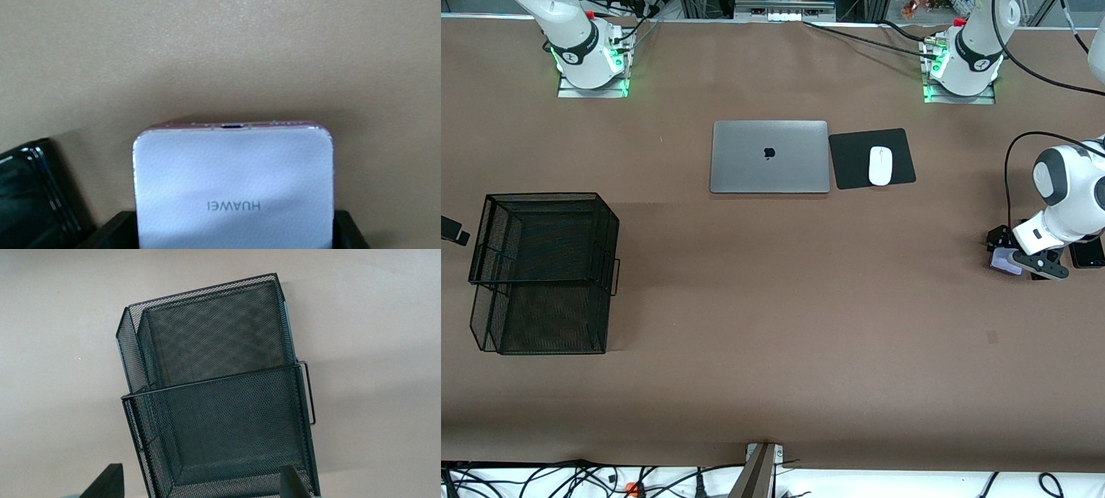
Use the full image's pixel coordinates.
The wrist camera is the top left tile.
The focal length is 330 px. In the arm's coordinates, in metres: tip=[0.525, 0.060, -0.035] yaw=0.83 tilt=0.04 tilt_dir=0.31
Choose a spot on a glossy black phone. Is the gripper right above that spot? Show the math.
Glossy black phone: pixel (20, 199)
Where the gripper would land: (232, 216)
Gap right in the image: about -0.079 m
Gap up in the image: about 0.027 m
Image right, in the arm's axes = (cos(yaw), sin(yaw)) = (cos(0.83), sin(0.83)) = (0.675, 0.738)
Image up, in the arm's axes = (-sin(yaw), cos(yaw)) = (-0.738, 0.675)
Move = gap right * image right + gap up * image up = -0.079 * (0.675, 0.738) + 0.027 * (-0.738, 0.675) = (-0.073, -0.040) m
New position = tip + move = (0.525, 0.060) + (-0.073, -0.040) = (0.452, 0.020) m
Length of the move = sqrt((-0.073)^2 + (-0.040)^2) = 0.083 m
Lined up (within 0.02 m)? 0.083 >= 0.02, so no
